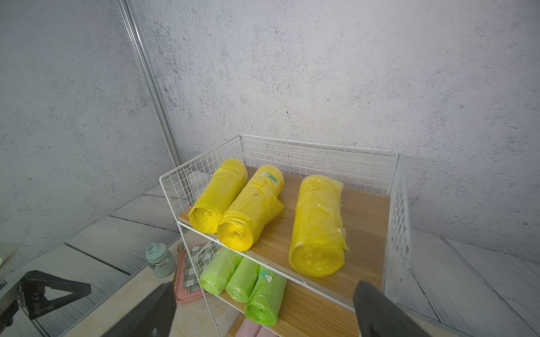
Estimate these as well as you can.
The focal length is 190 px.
left or right from the jaws to the yellow roll near (256, 207) = Left.
remaining stroke from the fingertips to the yellow roll near (256, 207) = 5.4 in.
